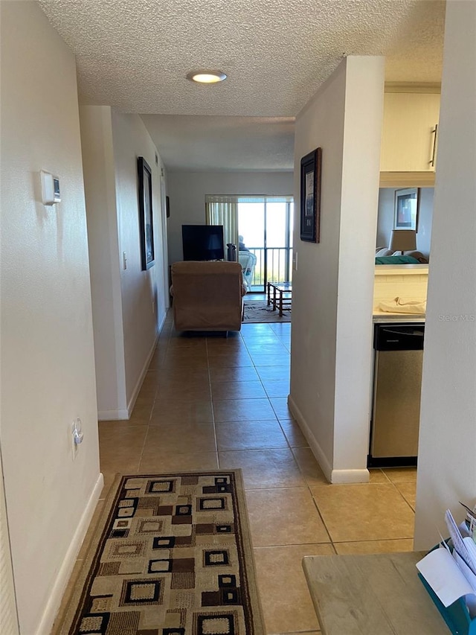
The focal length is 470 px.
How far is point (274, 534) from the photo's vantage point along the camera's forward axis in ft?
6.98

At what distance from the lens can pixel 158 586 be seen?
1797 millimetres

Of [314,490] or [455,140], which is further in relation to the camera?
[314,490]

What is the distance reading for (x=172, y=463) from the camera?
109 inches

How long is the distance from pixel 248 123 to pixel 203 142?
1201mm

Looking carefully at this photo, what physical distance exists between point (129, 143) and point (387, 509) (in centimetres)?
320

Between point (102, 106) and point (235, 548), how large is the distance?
271 cm

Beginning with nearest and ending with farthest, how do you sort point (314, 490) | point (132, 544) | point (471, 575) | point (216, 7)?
point (471, 575), point (216, 7), point (132, 544), point (314, 490)

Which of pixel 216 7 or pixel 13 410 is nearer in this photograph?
pixel 13 410

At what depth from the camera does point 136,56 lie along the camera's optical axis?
211cm

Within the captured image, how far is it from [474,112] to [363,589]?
4.06ft

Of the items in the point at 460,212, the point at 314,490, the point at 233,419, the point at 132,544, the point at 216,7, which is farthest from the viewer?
the point at 233,419

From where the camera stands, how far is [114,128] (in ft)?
10.4

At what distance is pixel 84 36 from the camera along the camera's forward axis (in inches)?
75.2

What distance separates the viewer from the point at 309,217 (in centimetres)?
286

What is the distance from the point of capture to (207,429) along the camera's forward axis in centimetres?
323

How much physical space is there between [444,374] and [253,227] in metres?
8.12

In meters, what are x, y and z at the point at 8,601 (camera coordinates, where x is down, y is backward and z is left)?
(0.78, -1.29, 0.63)

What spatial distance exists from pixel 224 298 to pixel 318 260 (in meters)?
3.13

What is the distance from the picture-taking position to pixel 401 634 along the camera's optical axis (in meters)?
0.99

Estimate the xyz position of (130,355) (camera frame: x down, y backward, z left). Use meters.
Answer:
(0.30, -3.64, 0.84)

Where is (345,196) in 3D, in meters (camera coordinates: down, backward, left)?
(-0.59, -2.27, -0.52)

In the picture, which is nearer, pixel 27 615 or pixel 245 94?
pixel 27 615
